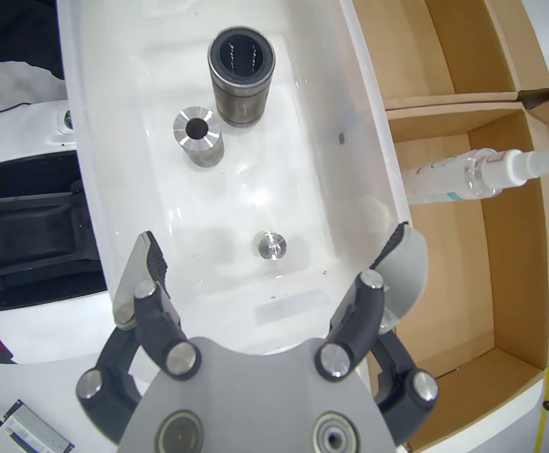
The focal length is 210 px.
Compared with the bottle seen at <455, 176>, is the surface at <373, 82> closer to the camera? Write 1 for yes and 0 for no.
1
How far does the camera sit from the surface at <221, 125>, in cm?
21.4cm
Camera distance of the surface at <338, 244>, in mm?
220mm
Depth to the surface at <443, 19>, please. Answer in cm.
23.2cm
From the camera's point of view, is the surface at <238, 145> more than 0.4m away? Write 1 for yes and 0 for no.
0
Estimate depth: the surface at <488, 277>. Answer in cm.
25.5cm
